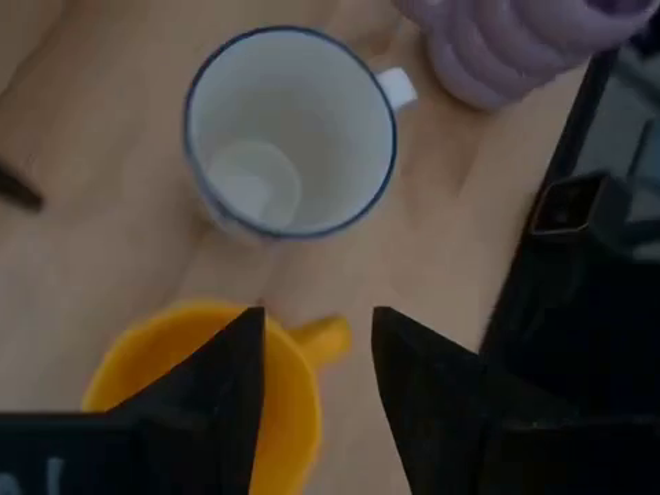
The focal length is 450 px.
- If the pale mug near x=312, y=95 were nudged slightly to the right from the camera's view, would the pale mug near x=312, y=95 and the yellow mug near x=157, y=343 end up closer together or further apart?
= further apart
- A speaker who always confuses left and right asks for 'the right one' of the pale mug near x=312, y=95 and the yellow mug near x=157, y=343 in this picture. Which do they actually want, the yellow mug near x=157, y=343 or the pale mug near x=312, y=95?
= the yellow mug
